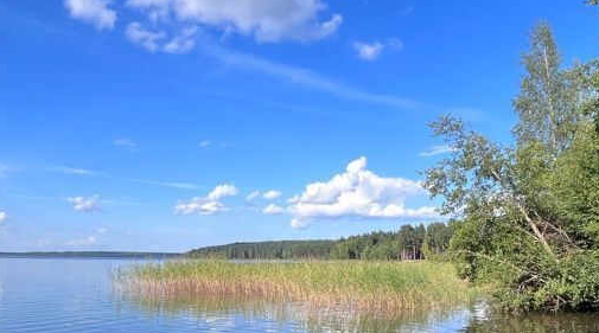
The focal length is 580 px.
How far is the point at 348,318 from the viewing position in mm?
20098

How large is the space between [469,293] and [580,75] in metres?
13.2

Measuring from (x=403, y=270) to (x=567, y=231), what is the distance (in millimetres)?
6623

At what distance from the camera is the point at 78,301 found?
25291 millimetres

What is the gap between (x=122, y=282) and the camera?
99.4 feet

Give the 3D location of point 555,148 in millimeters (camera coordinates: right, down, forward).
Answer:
(14403, -1034, 33091)

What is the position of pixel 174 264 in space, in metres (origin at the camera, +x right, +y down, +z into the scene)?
(-6.12, 4.80, 28.81)

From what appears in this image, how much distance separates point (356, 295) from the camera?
2358cm

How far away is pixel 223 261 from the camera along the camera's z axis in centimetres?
2925

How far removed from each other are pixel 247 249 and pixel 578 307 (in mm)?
59174

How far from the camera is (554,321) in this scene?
20.3m

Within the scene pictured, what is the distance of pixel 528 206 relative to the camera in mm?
23856

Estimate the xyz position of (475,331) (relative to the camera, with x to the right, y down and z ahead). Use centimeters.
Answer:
(528, 494, 1790)

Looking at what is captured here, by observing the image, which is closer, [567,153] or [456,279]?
[567,153]

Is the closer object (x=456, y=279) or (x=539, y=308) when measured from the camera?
(x=539, y=308)

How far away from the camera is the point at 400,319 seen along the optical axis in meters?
20.3

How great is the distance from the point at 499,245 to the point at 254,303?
1017 cm

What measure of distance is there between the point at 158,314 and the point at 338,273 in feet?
26.1

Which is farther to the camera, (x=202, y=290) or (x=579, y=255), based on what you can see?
(x=202, y=290)

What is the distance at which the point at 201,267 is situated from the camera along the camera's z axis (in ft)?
91.4

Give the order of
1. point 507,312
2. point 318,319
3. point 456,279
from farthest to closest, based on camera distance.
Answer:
point 456,279
point 507,312
point 318,319

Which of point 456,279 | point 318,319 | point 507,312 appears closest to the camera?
point 318,319

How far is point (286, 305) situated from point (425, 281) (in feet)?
20.2
